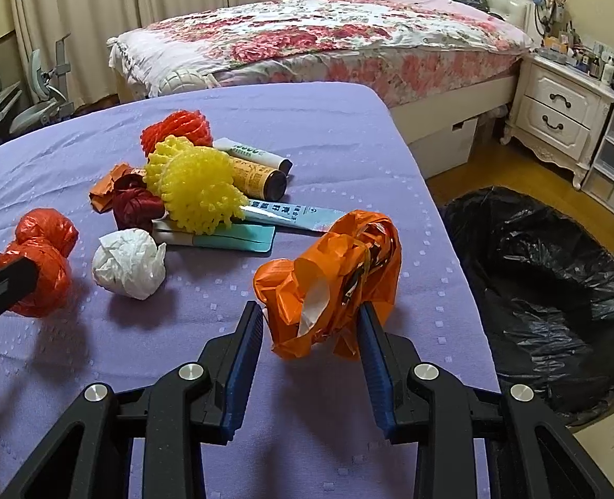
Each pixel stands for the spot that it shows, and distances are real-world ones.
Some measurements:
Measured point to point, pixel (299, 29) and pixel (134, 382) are 83.5 cm apart.
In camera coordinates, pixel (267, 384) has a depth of 13.9 cm.
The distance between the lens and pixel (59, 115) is 159.4 cm.
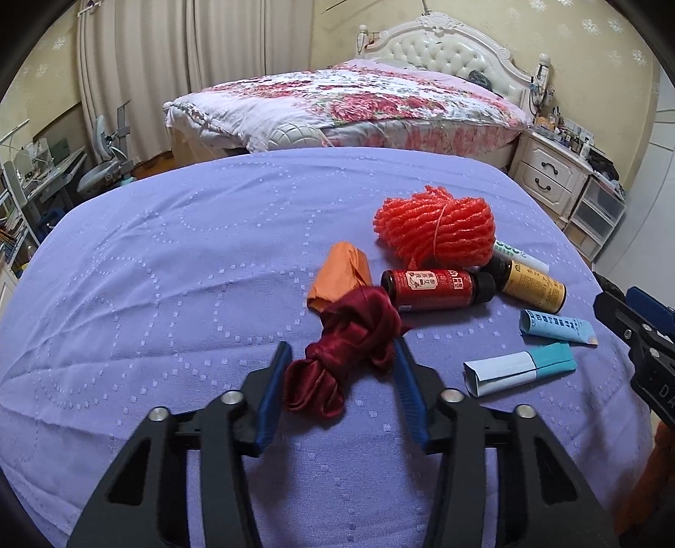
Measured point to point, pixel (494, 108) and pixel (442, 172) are 120.7 cm apart.
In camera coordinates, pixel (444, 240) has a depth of 14.0 cm.
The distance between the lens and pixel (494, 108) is 92.7 cm.
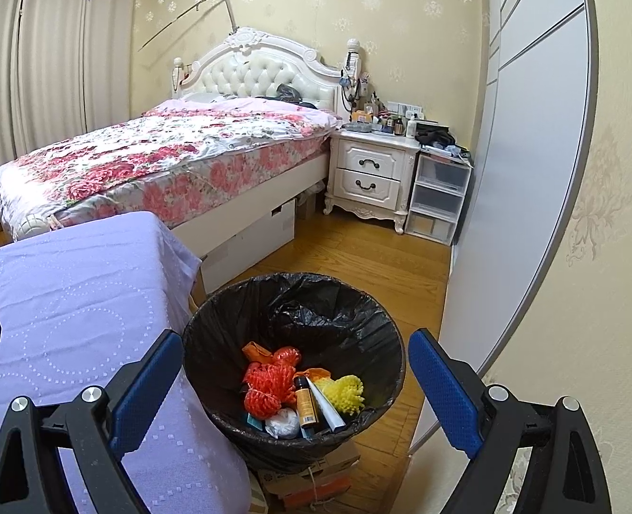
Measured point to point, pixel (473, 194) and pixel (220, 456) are 171.8 cm apart.
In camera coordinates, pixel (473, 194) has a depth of 149.6 cm.
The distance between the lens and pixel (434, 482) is 36.7 cm.
